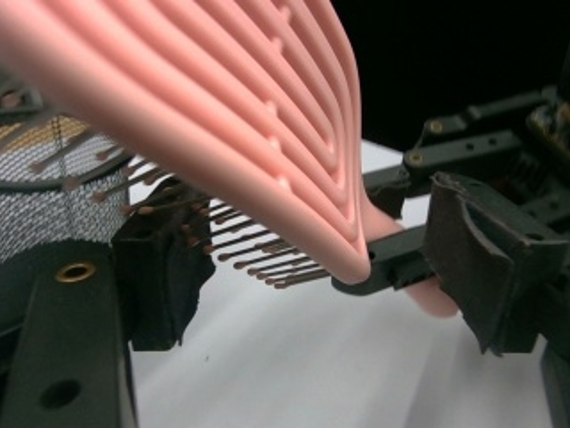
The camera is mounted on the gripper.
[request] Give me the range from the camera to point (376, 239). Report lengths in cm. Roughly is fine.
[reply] About 13 cm.
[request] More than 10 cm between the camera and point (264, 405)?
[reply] Yep.
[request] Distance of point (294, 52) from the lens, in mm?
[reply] About 84 mm.
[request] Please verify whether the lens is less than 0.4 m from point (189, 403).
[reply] Yep.
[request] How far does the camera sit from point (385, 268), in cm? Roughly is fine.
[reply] About 13 cm.
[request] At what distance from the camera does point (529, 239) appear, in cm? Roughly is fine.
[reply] About 7 cm.
